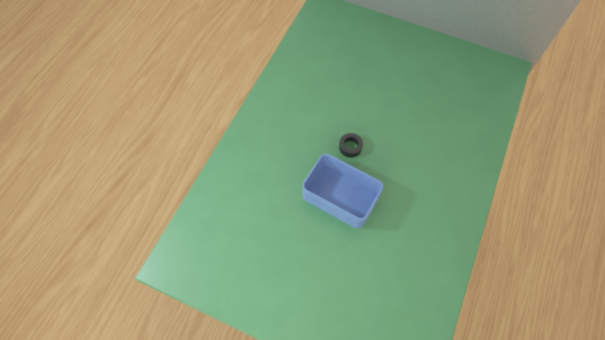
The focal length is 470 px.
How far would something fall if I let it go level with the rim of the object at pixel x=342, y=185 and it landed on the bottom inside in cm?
4.7

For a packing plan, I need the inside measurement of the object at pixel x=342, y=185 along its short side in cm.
9.0

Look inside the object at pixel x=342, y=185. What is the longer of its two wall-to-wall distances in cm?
13.7

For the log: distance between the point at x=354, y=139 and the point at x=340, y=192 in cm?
12.8

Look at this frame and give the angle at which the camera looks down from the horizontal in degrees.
63

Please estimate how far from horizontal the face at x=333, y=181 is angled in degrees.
0

